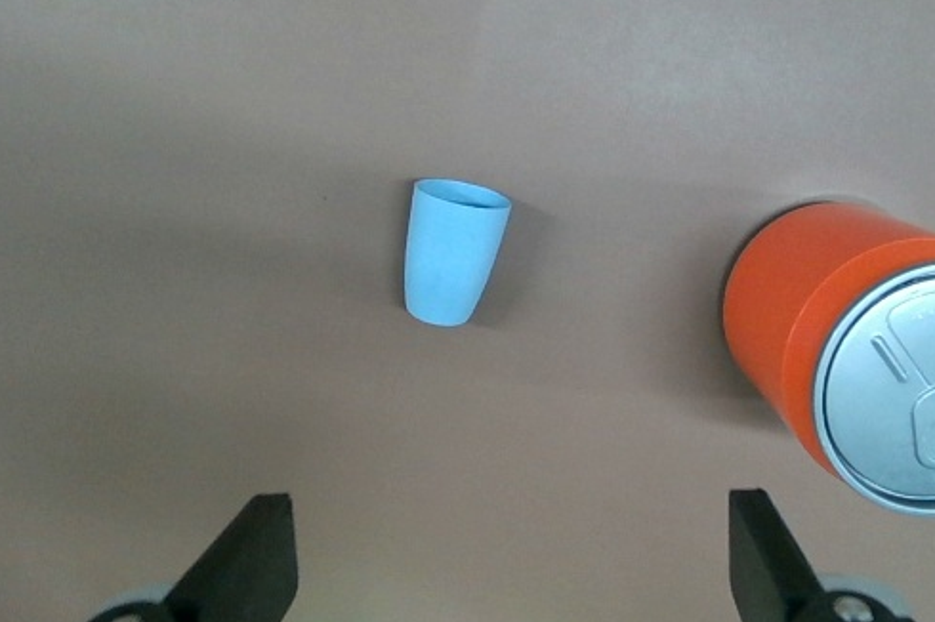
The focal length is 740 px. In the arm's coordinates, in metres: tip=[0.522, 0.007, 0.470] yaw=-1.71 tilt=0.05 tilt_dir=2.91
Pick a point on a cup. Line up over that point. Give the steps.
Cup: pixel (457, 220)
Spot straight below the gripper: (546, 213)
Gap right in the picture ~ -0.066 m
Gap up in the picture ~ 0.005 m
Picture right, in the arm's axes = (cos(yaw), sin(yaw)) = (cos(-1.71), sin(-1.71)) = (-0.139, -0.990)
Picture up, in the arm's axes = (-sin(yaw), cos(yaw)) = (0.990, -0.139)
Move = gap right * picture right + gap up * picture up = -0.066 * (-0.139, -0.990) + 0.005 * (0.990, -0.139) = (0.014, 0.065) m
Goal = tip + move = (0.522, 0.007) + (0.014, 0.065) = (0.536, 0.072) m
Distance to move = sqrt(0.014**2 + 0.065**2) = 0.066 m
Lined up before the move (within 0.02 m)? 0.066 >= 0.02, so no
